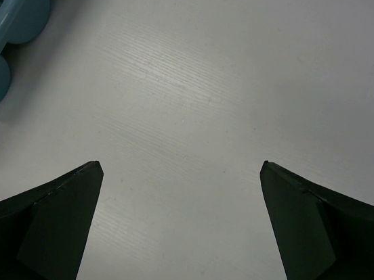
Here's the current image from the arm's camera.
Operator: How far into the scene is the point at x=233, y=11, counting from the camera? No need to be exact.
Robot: Close to 37 cm.
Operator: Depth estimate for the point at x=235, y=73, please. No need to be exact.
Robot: The camera is 36 cm from the point at x=235, y=73.
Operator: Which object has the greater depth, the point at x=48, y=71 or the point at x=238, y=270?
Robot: That would be the point at x=48, y=71.
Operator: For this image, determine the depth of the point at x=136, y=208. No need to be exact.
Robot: 36 cm, roughly.
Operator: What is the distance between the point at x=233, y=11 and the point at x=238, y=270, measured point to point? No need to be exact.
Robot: Roughly 34 cm in a straight line.
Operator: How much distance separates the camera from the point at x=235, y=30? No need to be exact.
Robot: Looks like 36 cm.
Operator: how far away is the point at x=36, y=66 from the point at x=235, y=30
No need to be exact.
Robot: About 30 cm, straight-line.
